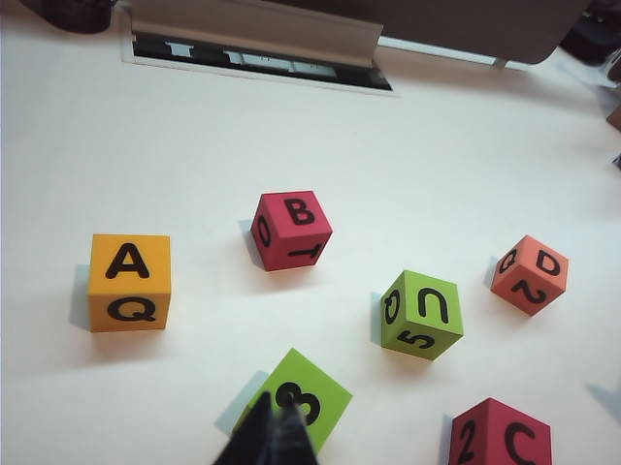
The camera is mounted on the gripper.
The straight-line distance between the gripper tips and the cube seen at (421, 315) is 277 mm.
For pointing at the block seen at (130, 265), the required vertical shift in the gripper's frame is down.
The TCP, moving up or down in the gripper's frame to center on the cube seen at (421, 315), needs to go 150 mm down.
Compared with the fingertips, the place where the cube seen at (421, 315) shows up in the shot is higher.
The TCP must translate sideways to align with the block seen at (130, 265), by 120 mm left.
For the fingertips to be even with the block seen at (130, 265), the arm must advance 186 mm.
